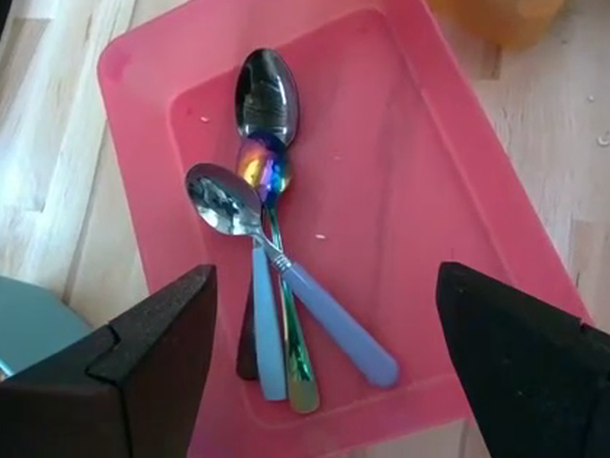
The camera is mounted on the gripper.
direction to move the orange bin at pixel 502,10 to reach the silver spoon at pixel 226,202, left or right: left
For the iridescent spoon at pixel 266,171 to line up with the gripper, a person would need to move it in this view to the right.
In this shot, the vertical image direction of the orange bin at pixel 502,10 with respect to the silver spoon at pixel 226,202 is up.
For the iridescent spoon at pixel 266,171 versus the orange bin at pixel 502,10 in the camera frame, the vertical direction is down.
